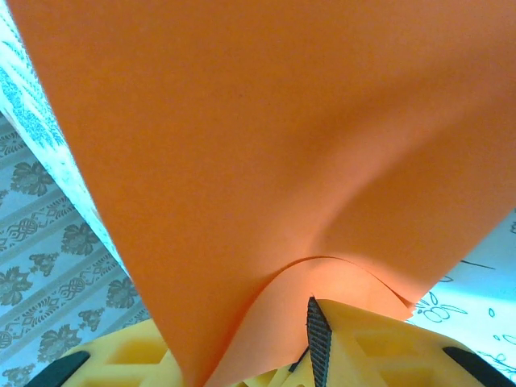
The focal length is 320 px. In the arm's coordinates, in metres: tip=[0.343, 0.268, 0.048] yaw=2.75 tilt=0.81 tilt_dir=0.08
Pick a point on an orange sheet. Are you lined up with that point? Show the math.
Orange sheet: pixel (250, 137)
Going straight down, the gripper lands at: (330, 243)
Error right in the image ≈ -0.006 m
Error up in the image ≈ 0.058 m
Image right, in the arm's axes = (cos(yaw), sin(yaw)) = (cos(2.75), sin(2.75)) = (-0.924, 0.382)
Image up, in the arm's axes = (-sin(yaw), cos(yaw)) = (-0.382, -0.924)
Move = error right × image right + error up × image up = -0.006 × (-0.924, 0.382) + 0.058 × (-0.382, -0.924) = (-0.017, -0.056) m
Goal = tip + move = (0.343, 0.268) + (-0.017, -0.056) = (0.326, 0.212) m
Distance to move = √((-0.017)² + (-0.056)²) = 0.059 m
Lined up (within 0.02 m)? 0.059 ≥ 0.02, so no
